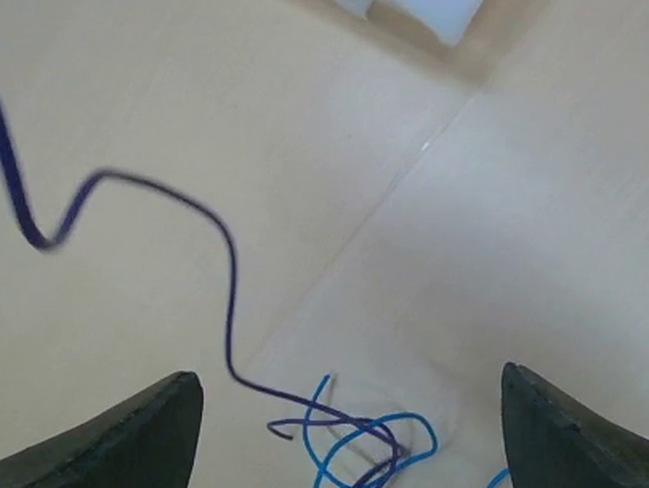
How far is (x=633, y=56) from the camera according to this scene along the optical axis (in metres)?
0.221

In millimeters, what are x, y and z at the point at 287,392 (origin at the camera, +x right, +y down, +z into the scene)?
(-15, 61, 259)

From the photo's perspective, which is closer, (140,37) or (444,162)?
(444,162)

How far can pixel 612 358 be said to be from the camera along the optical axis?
0.679 feet

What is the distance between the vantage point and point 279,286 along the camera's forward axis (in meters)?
0.269

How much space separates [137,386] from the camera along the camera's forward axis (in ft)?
0.962

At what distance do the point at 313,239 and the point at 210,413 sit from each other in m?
0.088

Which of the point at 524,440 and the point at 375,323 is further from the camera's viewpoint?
the point at 375,323

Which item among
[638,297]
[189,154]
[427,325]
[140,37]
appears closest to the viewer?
[638,297]

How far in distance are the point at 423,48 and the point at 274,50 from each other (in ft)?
0.227

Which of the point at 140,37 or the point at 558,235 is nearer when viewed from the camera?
the point at 558,235

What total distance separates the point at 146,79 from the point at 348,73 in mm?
107

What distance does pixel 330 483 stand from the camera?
0.801ft

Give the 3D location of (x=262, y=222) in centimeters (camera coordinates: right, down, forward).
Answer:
(-2.6, -0.9, 27.7)

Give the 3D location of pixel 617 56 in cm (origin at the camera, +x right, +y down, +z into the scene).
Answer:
(10.4, -6.6, 22.3)

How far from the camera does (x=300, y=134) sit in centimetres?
27.6

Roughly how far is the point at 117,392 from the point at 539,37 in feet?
0.777

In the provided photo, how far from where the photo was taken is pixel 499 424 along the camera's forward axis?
0.220 m

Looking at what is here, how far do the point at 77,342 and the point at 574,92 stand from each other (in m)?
0.249

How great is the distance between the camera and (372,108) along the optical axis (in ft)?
0.863

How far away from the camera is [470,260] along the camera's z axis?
23.5 cm

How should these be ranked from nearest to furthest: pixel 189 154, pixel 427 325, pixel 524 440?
1. pixel 524 440
2. pixel 427 325
3. pixel 189 154

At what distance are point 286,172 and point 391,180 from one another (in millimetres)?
49
